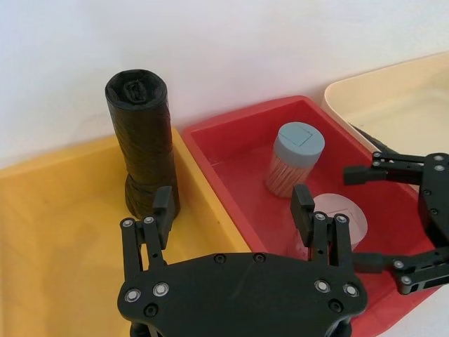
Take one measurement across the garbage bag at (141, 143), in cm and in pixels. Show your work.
Real size ~ 3.9 cm
Edges: (120, 146), (171, 140)
Size in the image = sqrt((171 - 120)**2 + (146 - 140)**2) = 51 px
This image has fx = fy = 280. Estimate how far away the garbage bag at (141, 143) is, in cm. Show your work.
Distance = focal length * real size / size in the image = 280 * 3.9 / 51 = 21.4 cm
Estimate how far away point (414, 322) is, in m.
0.268
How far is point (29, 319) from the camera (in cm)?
21.9
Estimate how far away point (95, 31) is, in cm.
20.8
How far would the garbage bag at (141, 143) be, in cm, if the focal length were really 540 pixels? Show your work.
Distance = focal length * real size / size in the image = 540 * 3.9 / 51 = 41.3 cm
